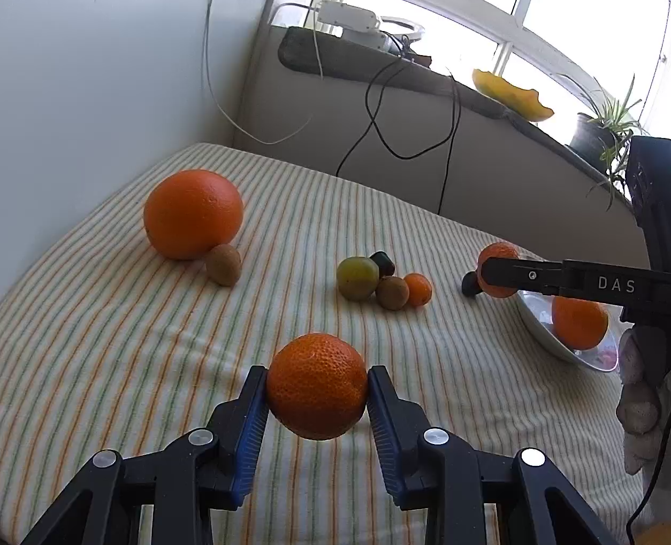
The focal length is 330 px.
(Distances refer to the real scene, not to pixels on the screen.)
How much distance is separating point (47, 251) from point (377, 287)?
0.26 metres

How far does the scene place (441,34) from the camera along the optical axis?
102.7 cm

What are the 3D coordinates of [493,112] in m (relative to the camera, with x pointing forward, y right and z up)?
(0.512, 0.296, 0.301)

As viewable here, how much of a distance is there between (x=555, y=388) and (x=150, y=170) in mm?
455

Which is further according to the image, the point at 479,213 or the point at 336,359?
the point at 479,213

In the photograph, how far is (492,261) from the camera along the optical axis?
0.19m

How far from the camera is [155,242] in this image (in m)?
0.20

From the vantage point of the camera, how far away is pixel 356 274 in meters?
0.24

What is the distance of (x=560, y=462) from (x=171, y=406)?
0.26 m

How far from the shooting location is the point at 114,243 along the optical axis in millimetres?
210

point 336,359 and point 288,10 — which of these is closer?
point 336,359

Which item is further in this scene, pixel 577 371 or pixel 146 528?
pixel 577 371

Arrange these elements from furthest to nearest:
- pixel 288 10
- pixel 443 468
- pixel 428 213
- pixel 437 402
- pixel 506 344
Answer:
pixel 288 10, pixel 428 213, pixel 506 344, pixel 437 402, pixel 443 468

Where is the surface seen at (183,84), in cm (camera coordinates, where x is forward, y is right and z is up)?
(31.6, -17.6, 22.8)

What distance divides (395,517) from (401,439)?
91 millimetres

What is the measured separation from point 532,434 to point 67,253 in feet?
1.20

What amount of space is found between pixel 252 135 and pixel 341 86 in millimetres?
190

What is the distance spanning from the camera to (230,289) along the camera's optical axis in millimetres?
213

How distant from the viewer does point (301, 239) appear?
0.29 metres

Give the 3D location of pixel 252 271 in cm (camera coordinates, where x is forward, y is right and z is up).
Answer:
(23.5, -6.1, 0.1)

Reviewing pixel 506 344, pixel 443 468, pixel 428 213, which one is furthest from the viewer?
pixel 428 213

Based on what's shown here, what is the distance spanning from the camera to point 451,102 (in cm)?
50.9

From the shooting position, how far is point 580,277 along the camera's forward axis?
125mm
